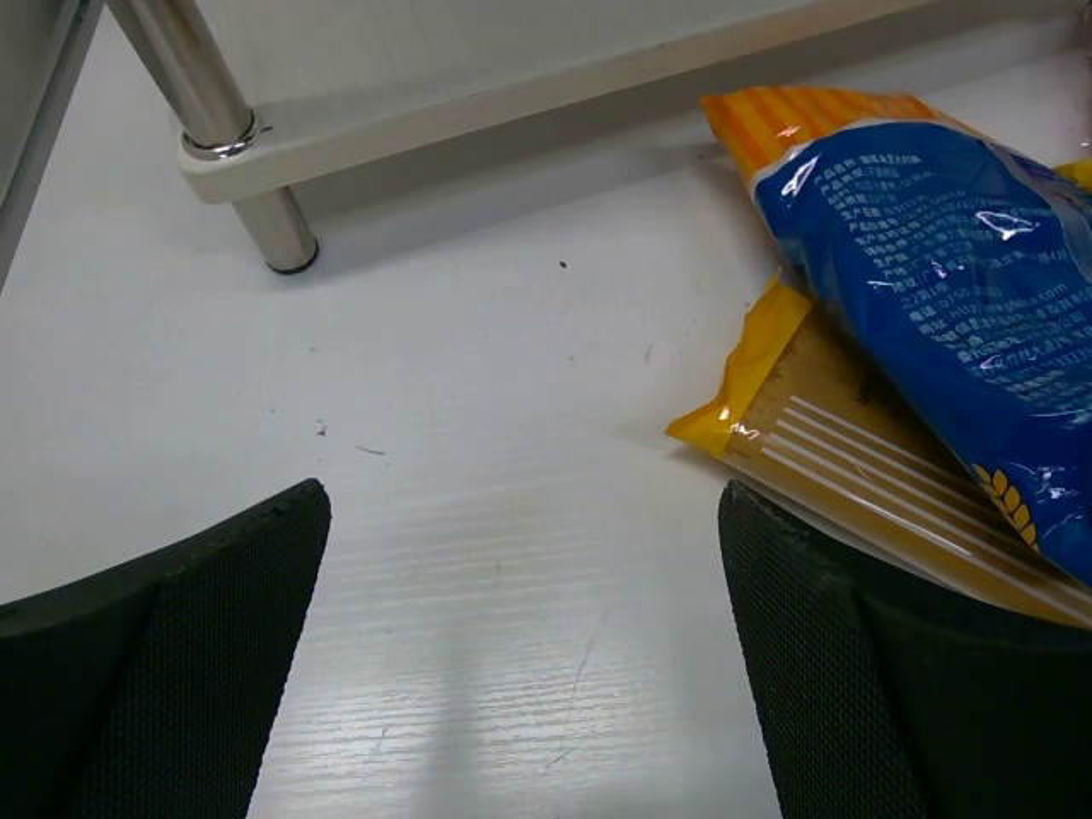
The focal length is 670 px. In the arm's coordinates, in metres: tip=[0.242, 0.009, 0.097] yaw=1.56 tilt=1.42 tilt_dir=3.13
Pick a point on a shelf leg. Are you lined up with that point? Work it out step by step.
Shelf leg: pixel (168, 33)
Where the gripper would land if lowered vertically: (542, 602)
Error right in the image ~ -0.114 m
Error up in the image ~ 0.151 m
Image right, in the arm's axes = (cos(yaw), sin(yaw)) = (cos(1.56), sin(1.56)) = (0.011, 1.000)
Image up, in the arm's axes = (-sin(yaw), cos(yaw)) = (-1.000, 0.011)
Move = error right * image right + error up * image up = -0.114 * (0.011, 1.000) + 0.151 * (-1.000, 0.011) = (-0.152, -0.112) m
Target = tip + move = (0.242, 0.009) + (-0.152, -0.112) = (0.090, -0.103) m
Length of the move = sqrt((-0.152)**2 + (-0.112)**2) = 0.189 m
Lined up (within 0.02 m)? 0.189 >= 0.02, so no
